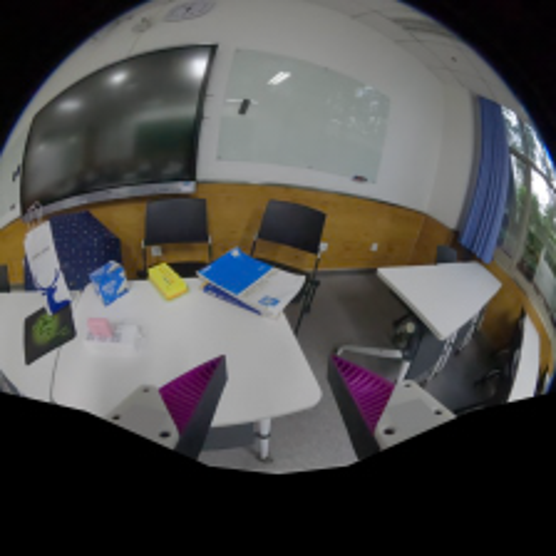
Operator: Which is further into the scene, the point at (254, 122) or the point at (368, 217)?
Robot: the point at (368, 217)
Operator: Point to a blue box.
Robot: (110, 284)
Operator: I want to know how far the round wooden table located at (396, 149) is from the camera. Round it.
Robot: I can't tell, because I don't see any round wooden table.
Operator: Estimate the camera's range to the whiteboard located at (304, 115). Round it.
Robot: 52 inches
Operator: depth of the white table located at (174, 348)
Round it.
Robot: 19 inches
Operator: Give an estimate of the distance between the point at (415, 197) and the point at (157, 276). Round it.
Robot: 110 inches
